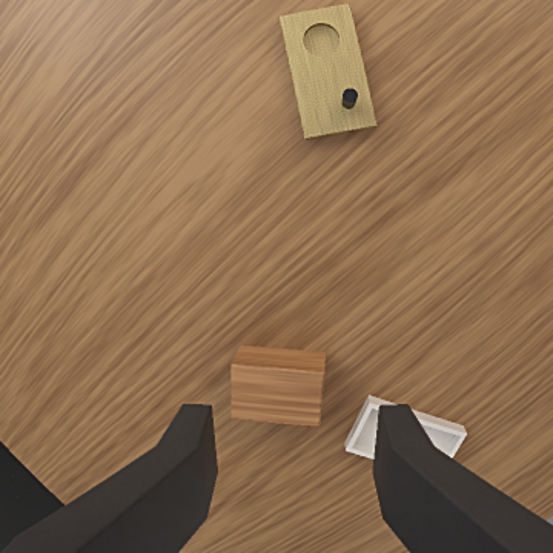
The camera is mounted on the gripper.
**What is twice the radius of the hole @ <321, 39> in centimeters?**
2

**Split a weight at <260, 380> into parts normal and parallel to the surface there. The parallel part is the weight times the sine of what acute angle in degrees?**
0

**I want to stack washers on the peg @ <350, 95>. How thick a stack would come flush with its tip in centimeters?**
3

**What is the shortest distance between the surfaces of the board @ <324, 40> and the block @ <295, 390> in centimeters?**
14

